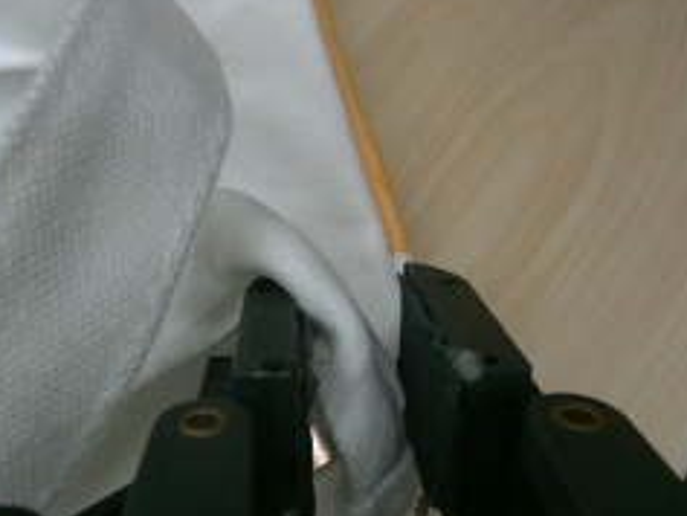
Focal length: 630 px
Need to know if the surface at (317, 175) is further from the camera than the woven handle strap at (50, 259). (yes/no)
Yes

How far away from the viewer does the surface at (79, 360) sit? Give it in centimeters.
7.1 cm

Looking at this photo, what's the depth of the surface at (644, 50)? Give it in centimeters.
18.7 cm

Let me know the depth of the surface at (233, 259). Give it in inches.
3.8 in

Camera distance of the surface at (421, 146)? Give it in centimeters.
16.8 cm

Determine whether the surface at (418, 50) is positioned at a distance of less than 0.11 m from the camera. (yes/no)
No

